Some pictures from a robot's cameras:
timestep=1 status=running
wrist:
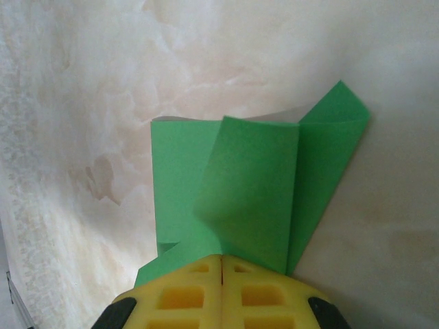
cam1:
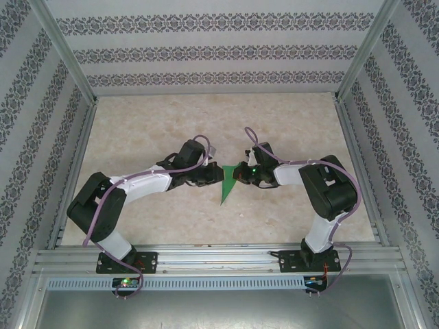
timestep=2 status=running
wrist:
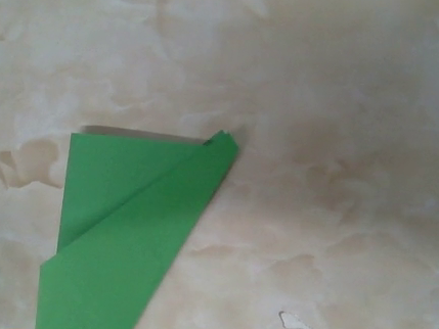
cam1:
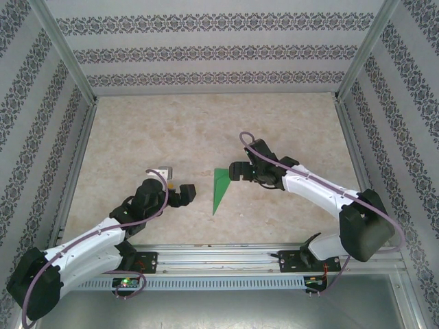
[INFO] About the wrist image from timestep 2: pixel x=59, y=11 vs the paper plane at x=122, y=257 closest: The paper plane at x=122, y=257.
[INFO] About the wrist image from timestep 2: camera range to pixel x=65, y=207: 0.21 m.
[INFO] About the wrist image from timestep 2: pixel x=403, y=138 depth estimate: 0.17 m.
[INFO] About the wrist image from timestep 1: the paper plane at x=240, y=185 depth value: 0.08 m.
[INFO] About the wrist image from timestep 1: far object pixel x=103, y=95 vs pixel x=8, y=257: Pixel x=8, y=257.
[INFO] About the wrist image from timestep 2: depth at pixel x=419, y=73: 0.17 m.
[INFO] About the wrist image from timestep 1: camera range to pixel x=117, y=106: 0.13 m.
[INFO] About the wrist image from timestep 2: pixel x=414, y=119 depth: 0.17 m.
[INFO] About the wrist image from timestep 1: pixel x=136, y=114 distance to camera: 0.12 m.
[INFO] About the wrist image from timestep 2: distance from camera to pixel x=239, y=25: 0.20 m.
